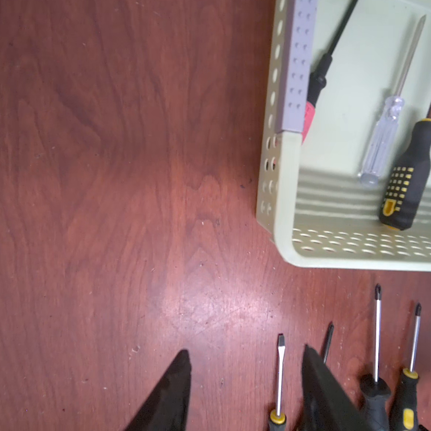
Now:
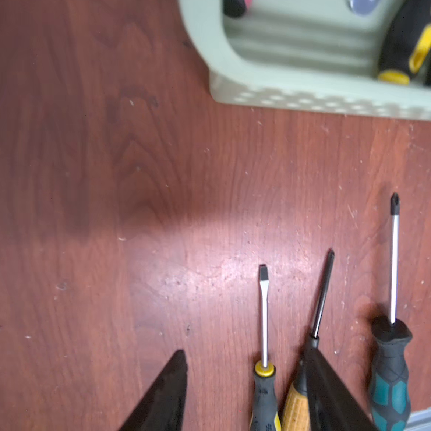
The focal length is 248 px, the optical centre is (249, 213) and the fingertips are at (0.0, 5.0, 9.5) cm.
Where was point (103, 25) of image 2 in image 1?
[191, 176]
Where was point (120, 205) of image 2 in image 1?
[185, 291]
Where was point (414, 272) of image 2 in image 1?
[393, 340]
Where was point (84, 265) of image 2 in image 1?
[154, 334]
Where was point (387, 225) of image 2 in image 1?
[372, 305]
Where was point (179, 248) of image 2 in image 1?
[222, 321]
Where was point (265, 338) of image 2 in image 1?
[279, 392]
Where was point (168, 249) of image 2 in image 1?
[214, 322]
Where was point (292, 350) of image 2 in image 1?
[298, 401]
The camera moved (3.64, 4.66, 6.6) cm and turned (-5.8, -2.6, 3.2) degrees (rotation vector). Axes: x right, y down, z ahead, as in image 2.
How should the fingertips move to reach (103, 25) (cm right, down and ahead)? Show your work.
In image 1: (191, 176)
Lens distortion: small
Without the rotation = (191, 176) rotated by (5.8, 2.6, -3.2) degrees = (199, 153)
Shift in y = 153 − 25 = 128 px
Pixels from centre = 153 − 213 = -60 px
Depth = (focal length × move down − pixels from centre × move ahead) / shift = (248 × 4.66 − (-60) × 6.6) / 128 = (1155.68 − (-396)) / 128 = 1551.68 / 128 = 12.1 cm
Right of the camera ≈ -7.1 cm
Down from the camera ≈ -8.6 cm
From the fingertips = (right, down, depth) − fingertips = (-7.1, -8.6, 12.1) − (0.0, 5.0, 9.5) = (-7.1, -13.6, 2.6) cm
Between the fingers? no
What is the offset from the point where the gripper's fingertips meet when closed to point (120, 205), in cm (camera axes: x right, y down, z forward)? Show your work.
In image 1: (185, 291)
Lens distortion: small
Without the rotation = (185, 291) rotated by (5.8, 2.6, -3.2) degrees = (202, 267)
Shift in x = 202 − 120 = 82 px
Pixels from centre = 202 − 249 = -47 px
Depth = (focal length × move right − pixels from centre × move ahead) / shift = (248 × 3.64 − (-47) × 6.6) / 82 = (902.72 − (-310.2)) / 82 = 1212.92 / 82 = 14.8 cm
Right of the camera = (x − centre x) × depth / focal length = (120 − 249) × 14.8 / 248 = -7.7 cm
Down from the camera = (y − centre y) × depth / focal length = (205 − 213) × 14.8 / 248 = -0.5 cm
From the fingertips = (right, down, depth) − fingertips = (-7.7, -0.5, 14.8) − (0.0, 5.0, 9.5) = (-7.7, -5.5, 5.3) cm
Between the fingers? no
